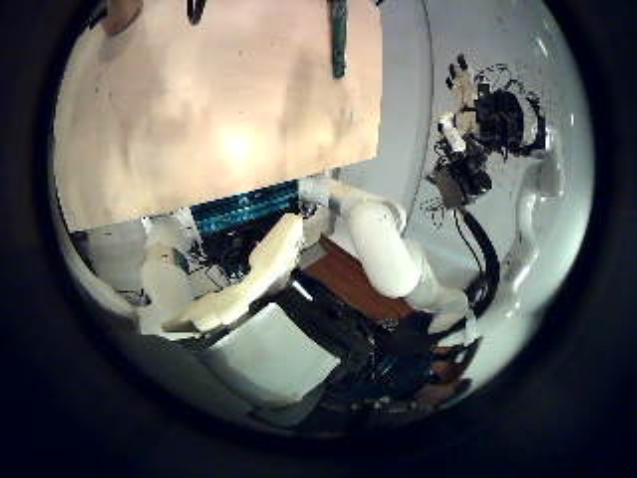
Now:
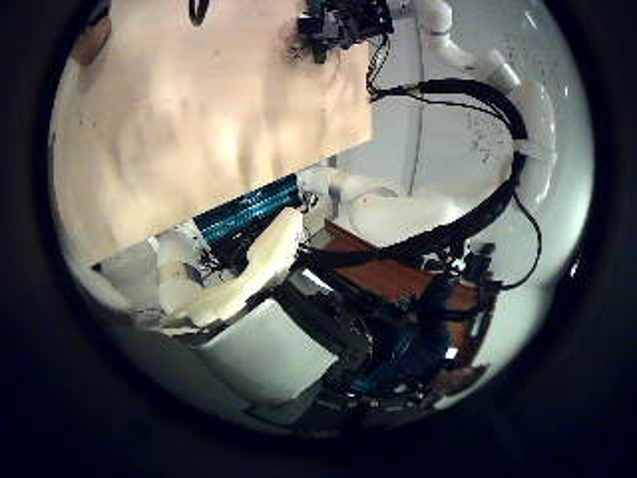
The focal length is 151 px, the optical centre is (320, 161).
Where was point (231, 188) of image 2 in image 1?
[236, 184]
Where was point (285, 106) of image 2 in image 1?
[298, 114]
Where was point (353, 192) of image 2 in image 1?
[352, 208]
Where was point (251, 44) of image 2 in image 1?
[274, 50]
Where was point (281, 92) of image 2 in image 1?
[296, 100]
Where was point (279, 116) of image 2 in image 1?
[290, 122]
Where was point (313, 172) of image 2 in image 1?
[315, 181]
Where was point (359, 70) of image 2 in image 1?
[373, 91]
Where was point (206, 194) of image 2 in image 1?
[208, 185]
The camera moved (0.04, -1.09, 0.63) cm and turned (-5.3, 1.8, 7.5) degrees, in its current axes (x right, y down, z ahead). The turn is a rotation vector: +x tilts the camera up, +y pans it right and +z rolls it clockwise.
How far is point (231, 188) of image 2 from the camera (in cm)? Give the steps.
Same point in image 1: (236, 184)
Lens distortion: too large to triangulate
Estimated depth ≈ 30.3 cm
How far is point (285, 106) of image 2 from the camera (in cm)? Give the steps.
Same point in image 1: (298, 114)
Lens distortion: small
Without the rotation = (298, 114) rotated by (5.3, -1.8, -7.5) degrees = (285, 102)
Shift in y = 102 - 106 = -4 px, too small to triangulate
Estimated depth ≈ 36.4 cm
